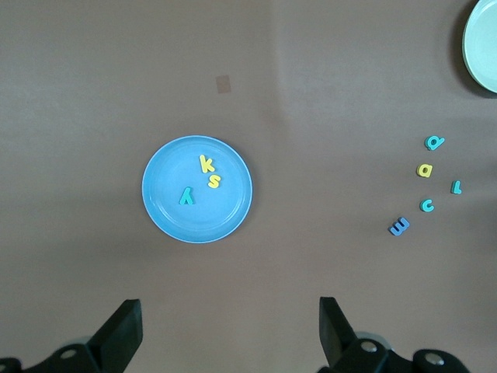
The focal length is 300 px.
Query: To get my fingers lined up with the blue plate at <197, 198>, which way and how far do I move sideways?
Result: Left 9.0 cm
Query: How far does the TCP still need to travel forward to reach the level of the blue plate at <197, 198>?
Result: 40.3 cm
